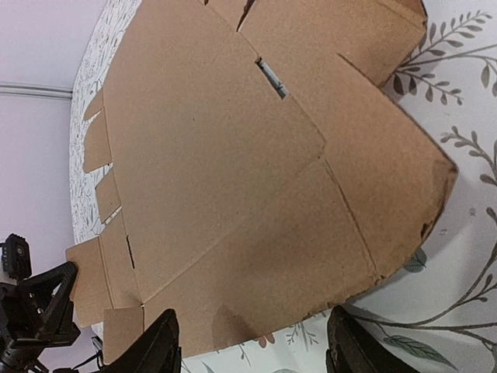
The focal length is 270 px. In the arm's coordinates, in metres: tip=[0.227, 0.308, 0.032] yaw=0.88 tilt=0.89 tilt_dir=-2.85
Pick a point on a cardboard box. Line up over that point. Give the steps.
Cardboard box: pixel (258, 197)
Going straight down, the gripper lands at: (274, 311)
Gap right in the image ≈ -0.011 m
Gap up in the image ≈ 0.048 m
Image right, in the arm's axes = (cos(yaw), sin(yaw)) = (cos(0.88), sin(0.88)) = (0.637, 0.771)
Image up, in the arm's axes = (-sin(yaw), cos(yaw)) = (-0.771, 0.637)
Move = gap right × image right + gap up × image up = -0.011 × (0.637, 0.771) + 0.048 × (-0.771, 0.637) = (-0.044, 0.022) m
Target = tip + move = (0.227, 0.308) + (-0.044, 0.022) = (0.183, 0.330) m
Length of the move = √((-0.044)² + 0.022²) = 0.049 m
Lined up before moving (within 0.02 m)? 0.049 ≥ 0.02, so no
